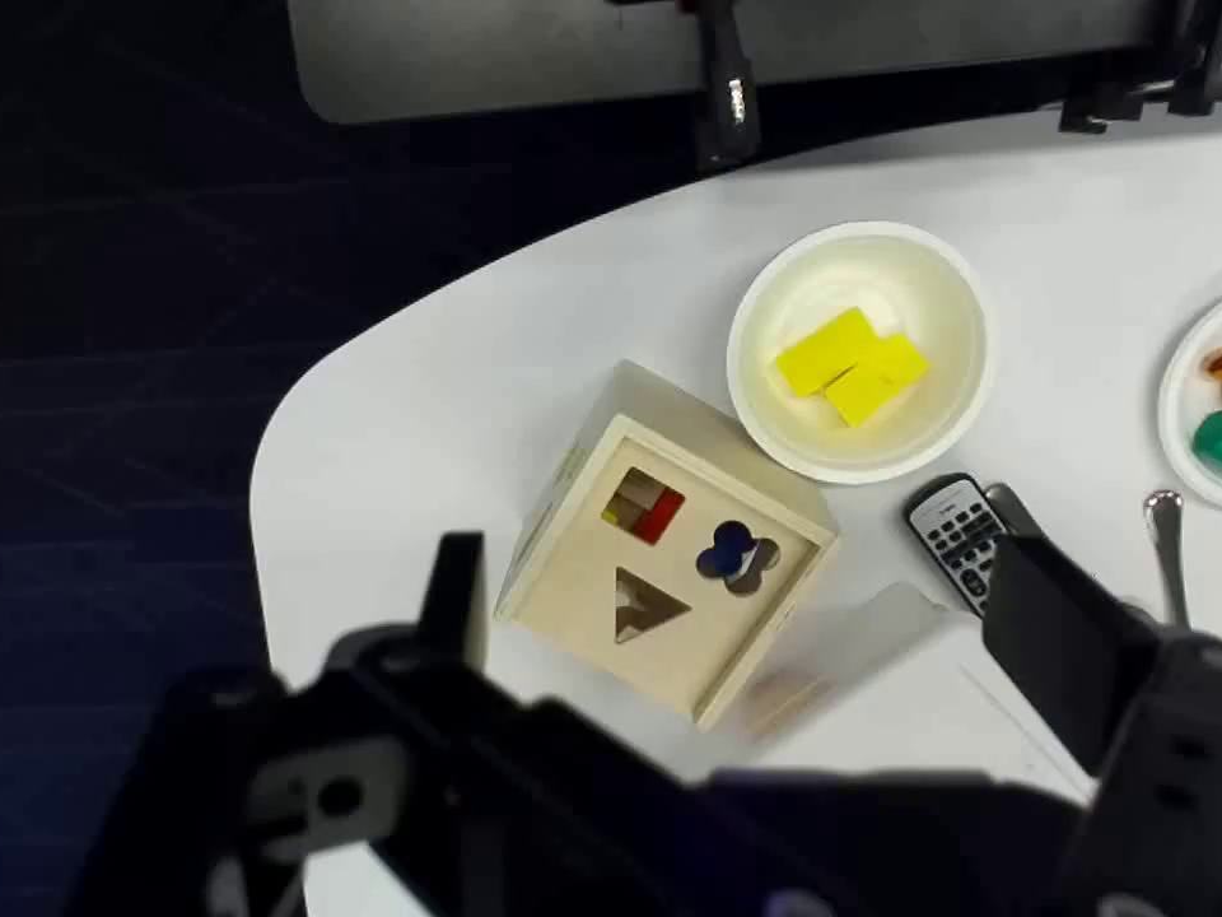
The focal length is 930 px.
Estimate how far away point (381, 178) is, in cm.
128.2
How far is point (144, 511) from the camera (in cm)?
146.6
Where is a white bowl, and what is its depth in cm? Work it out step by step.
Pixel: (946, 420)
Edges: (727, 354), (988, 354)
Apparent size = 988 - 727 = 261 px
True size ~ 14.8 cm
Distance from the camera = focal length * true size / apparent size = 930 * 14.8 / 261 = 52.7 cm
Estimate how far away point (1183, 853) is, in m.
0.08
